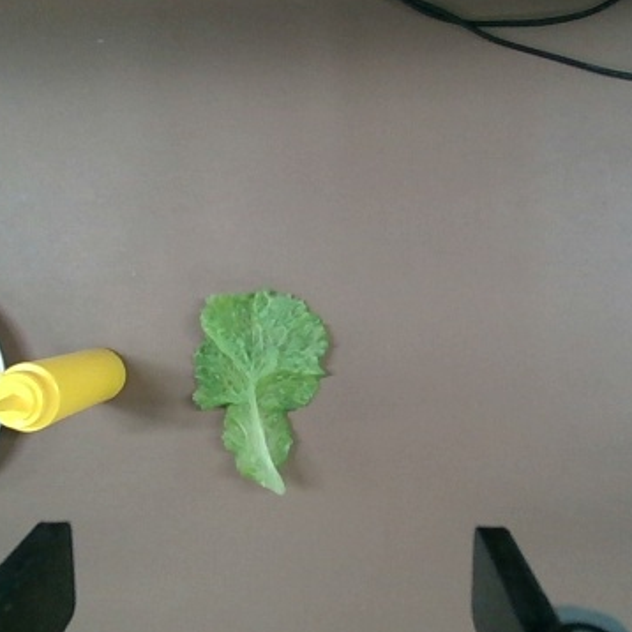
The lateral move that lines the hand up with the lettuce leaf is 0.041 m to the left.
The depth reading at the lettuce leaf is 0.580 m.
